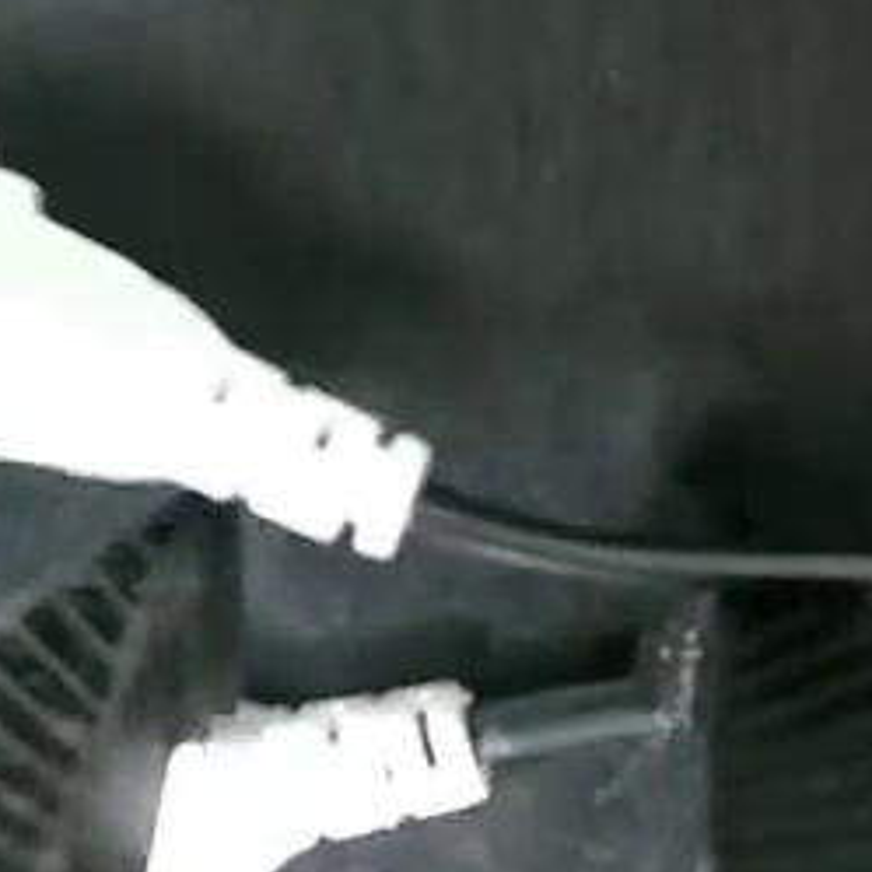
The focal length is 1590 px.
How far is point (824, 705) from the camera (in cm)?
10.2
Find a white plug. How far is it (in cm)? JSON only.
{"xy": [306, 782], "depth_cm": 12.6}
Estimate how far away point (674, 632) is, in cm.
11.8
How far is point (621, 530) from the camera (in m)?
0.12
